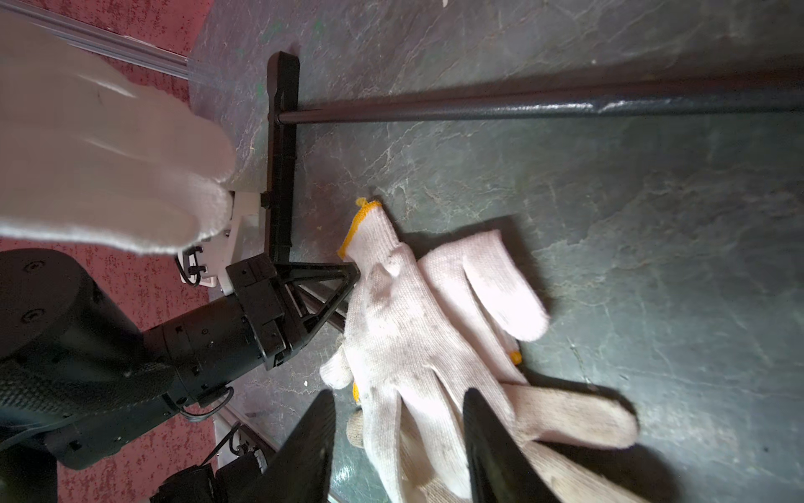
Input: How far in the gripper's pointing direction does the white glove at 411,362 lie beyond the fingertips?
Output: It's 0.066 metres.
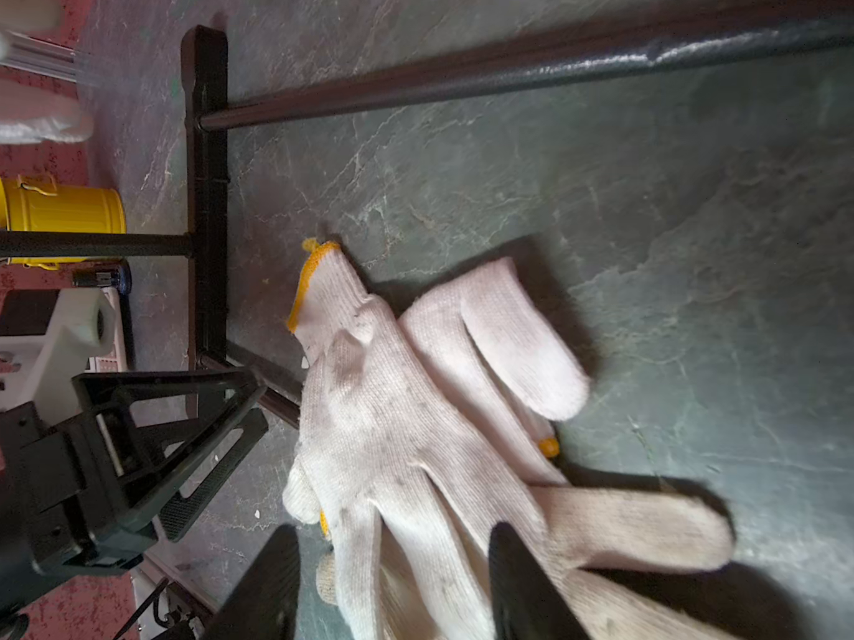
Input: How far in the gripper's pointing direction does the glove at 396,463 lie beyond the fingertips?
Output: It's 0.067 metres.
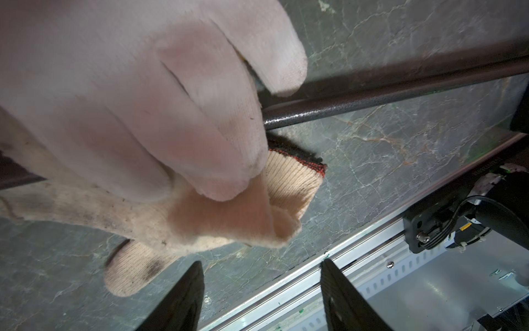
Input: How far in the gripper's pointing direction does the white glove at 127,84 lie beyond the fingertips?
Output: It's 0.016 metres.
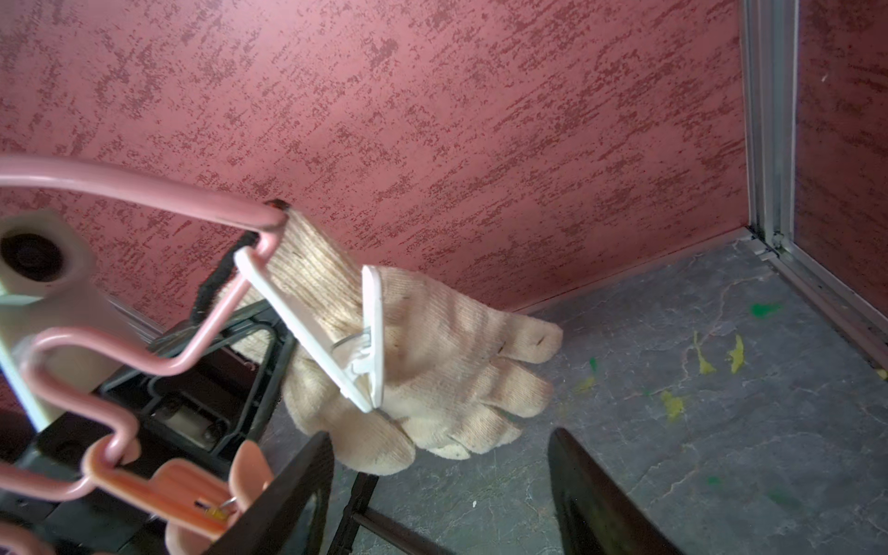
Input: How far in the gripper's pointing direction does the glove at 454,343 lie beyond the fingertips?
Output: It's 0.067 metres.
